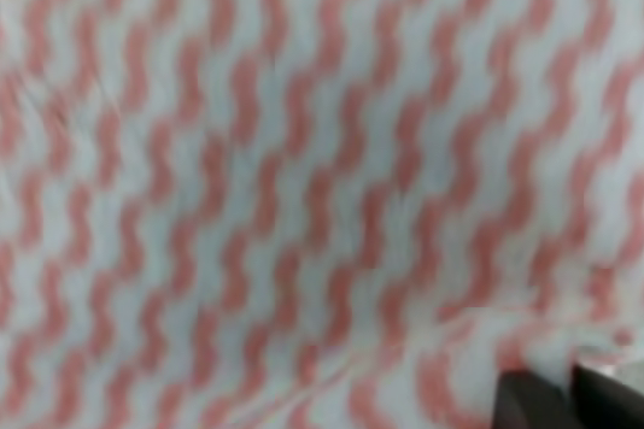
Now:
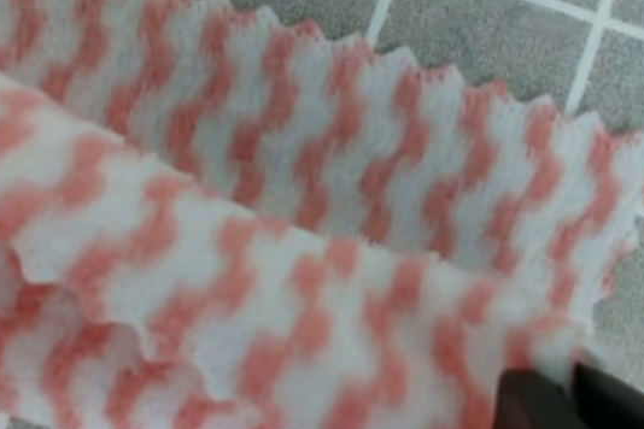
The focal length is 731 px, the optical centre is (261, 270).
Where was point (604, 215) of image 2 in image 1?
out of view
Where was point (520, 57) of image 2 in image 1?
out of view
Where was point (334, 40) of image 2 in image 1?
out of view
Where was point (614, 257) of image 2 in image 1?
out of view
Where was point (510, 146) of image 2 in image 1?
out of view
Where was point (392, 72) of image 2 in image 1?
out of view
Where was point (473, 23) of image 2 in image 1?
out of view
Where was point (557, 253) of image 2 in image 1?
out of view
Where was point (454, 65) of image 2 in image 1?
out of view
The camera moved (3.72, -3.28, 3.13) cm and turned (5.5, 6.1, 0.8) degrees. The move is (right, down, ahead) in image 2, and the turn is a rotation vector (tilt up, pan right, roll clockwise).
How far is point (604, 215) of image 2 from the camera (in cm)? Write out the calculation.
In image 1: out of view, so can't triangulate
Depth ≈ 16.4 cm
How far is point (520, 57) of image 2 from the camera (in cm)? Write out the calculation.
In image 1: out of view, so can't triangulate
Depth ≈ 16.9 cm
